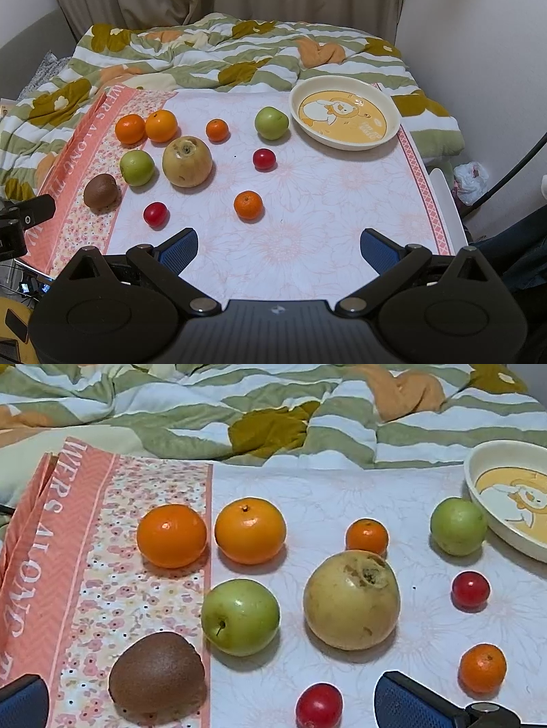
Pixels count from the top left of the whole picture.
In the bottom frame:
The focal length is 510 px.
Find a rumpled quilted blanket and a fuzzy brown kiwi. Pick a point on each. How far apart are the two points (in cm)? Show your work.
Rumpled quilted blanket: pixel (89, 394), depth: about 103.4 cm
Fuzzy brown kiwi: pixel (158, 677), depth: about 31.8 cm
Difference in the image plane: about 49.1 cm
Depth difference = 103.4 - 31.8 = 71.6 cm
Straight-line distance = sqrt(difference in the image plane^2 + depth difference^2) = sqrt(49.1^2 + 71.6^2) = 86.8 cm
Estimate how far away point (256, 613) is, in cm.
34.1
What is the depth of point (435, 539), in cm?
42.6
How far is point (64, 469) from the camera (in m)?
0.540
